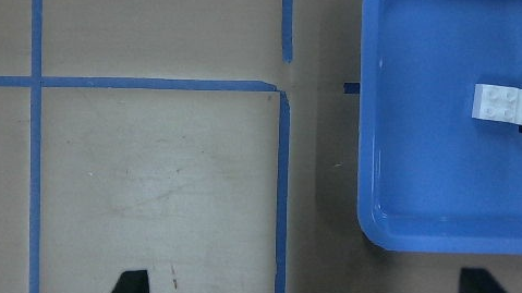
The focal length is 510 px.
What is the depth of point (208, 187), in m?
0.491
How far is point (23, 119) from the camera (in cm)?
49.3
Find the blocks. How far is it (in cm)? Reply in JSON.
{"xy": [506, 102], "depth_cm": 45.9}
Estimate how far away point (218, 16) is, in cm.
48.6
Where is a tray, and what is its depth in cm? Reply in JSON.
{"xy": [440, 200], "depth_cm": 48.4}
